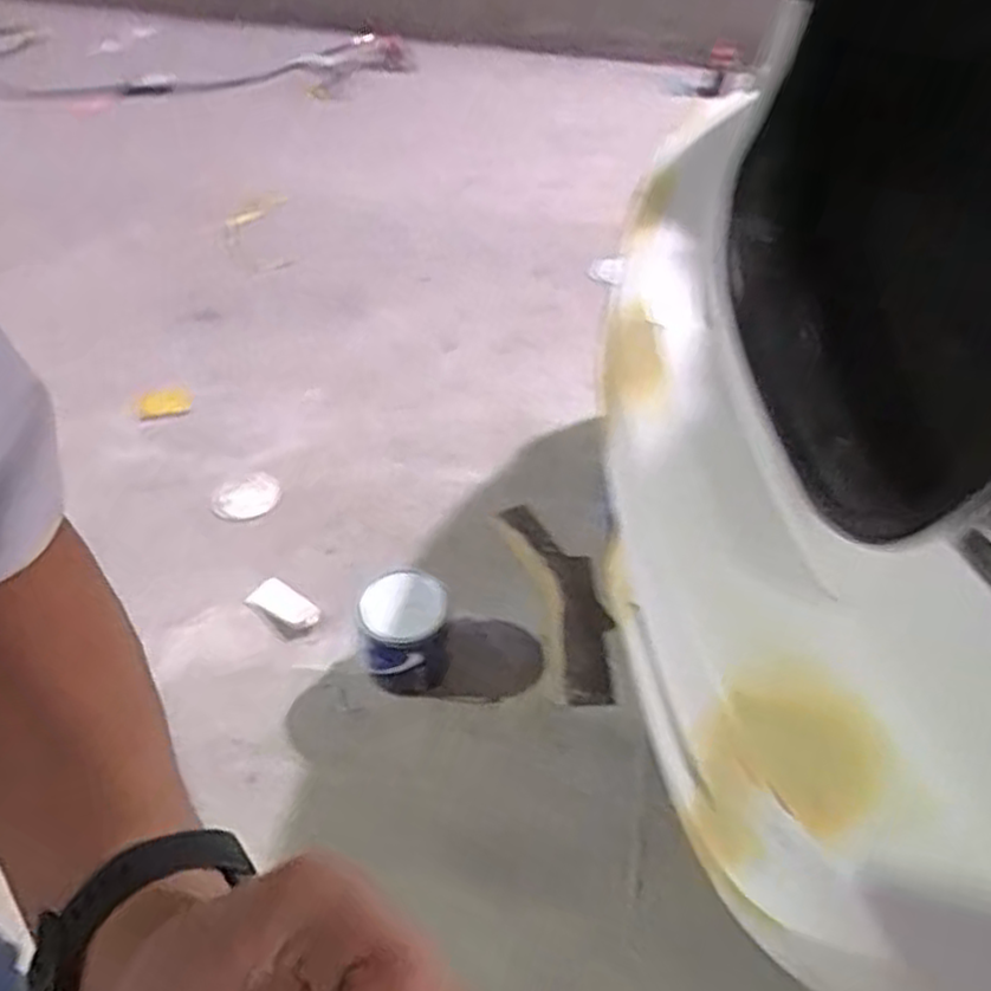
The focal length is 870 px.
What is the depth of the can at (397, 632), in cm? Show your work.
Edges: (403, 569), (403, 694)
Physical span ≈ 19.2 cm
Apparent span = 694 - 569 = 125 px
Distance from the camera = focal length × physical span / apparent span = 870 × 19.2 / 125 = 133.6 cm
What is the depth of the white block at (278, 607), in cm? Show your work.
Edges: (256, 587), (316, 625)
Physical span ≈ 11.9 cm
Apparent span = √((316 - 256)² + (625 - 587)²) = 71 px
Distance from the camera = focal length × physical span / apparent span = 870 × 11.9 / 71 = 145.8 cm
